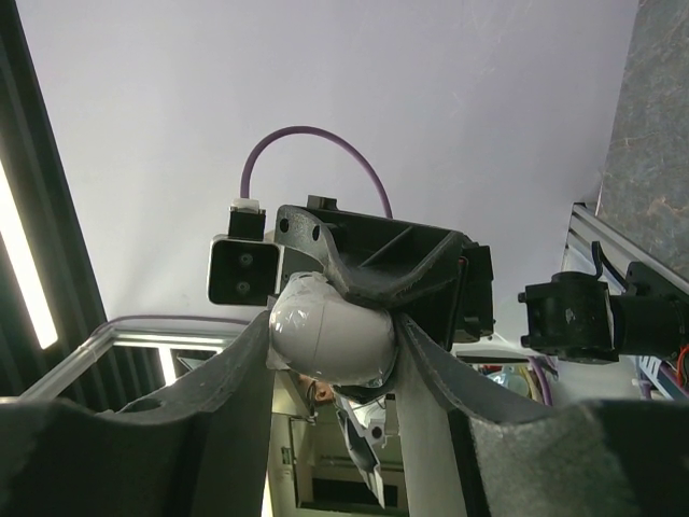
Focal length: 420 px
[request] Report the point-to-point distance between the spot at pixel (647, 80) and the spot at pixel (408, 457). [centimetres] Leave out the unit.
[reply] 58.9
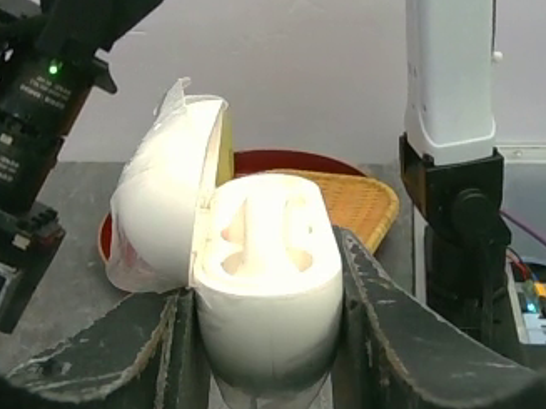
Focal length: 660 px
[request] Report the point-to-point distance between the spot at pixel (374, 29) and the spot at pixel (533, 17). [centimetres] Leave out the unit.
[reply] 18.4
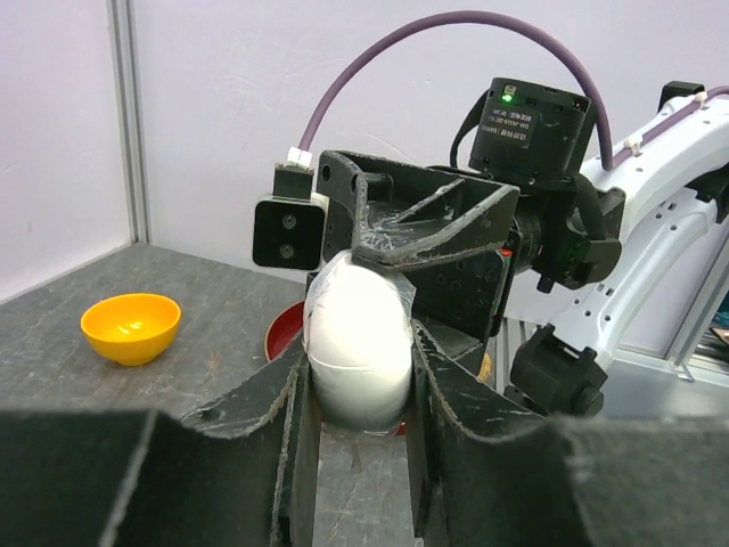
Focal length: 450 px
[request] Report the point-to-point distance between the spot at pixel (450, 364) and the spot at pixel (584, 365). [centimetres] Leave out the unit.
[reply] 37.2
